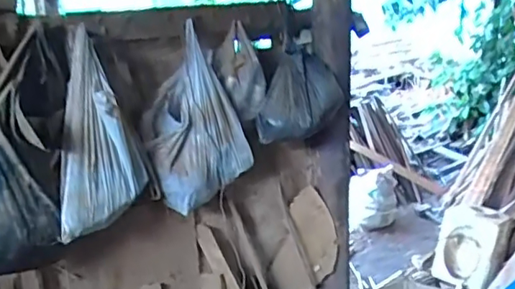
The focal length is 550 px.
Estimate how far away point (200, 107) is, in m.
1.218
